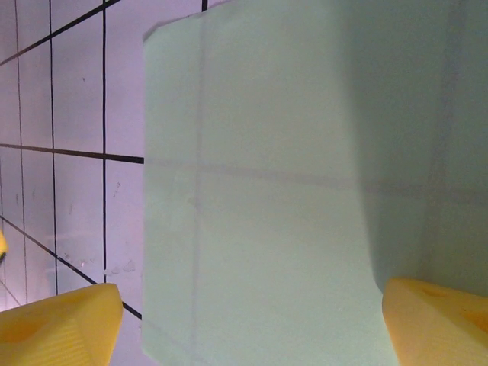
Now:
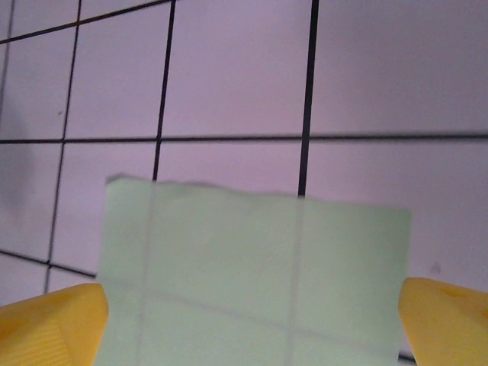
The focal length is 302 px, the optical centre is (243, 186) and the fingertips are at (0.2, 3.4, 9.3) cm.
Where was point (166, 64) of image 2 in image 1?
out of view
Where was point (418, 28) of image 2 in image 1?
out of view
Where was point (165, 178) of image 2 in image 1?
[211, 4]
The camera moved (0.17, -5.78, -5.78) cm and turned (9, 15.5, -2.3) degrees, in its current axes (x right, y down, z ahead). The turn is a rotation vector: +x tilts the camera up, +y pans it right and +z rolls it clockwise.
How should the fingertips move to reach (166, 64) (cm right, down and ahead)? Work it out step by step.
Same point in image 1: out of view, so can't triangulate
Estimated depth ≈ 20.6 cm
Right of the camera = (x − centre x) × depth / focal length = (166 − 243) × 20.6 / 302 = -5.3 cm
Down from the camera = (y − centre y) × depth / focal length = (64 − 186) × 20.6 / 302 = -8.3 cm
Offset = (right, down, depth) − fingertips = (-5.3, -8.3, 20.6) − (0.2, 3.4, 9.3) = (-5.5, -11.7, 11.3) cm
Between the fingers? no
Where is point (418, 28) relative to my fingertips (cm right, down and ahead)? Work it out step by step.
Same point in image 1: out of view, so can't triangulate
Estimated depth ≈ 14.2 cm
Right of the camera ≈ 8.4 cm
Down from the camera ≈ -7.5 cm
Offset = (right, down, depth) − fingertips = (8.4, -7.5, 14.2) − (0.2, 3.4, 9.3) = (8.2, -10.9, 4.9) cm
Between the fingers? no
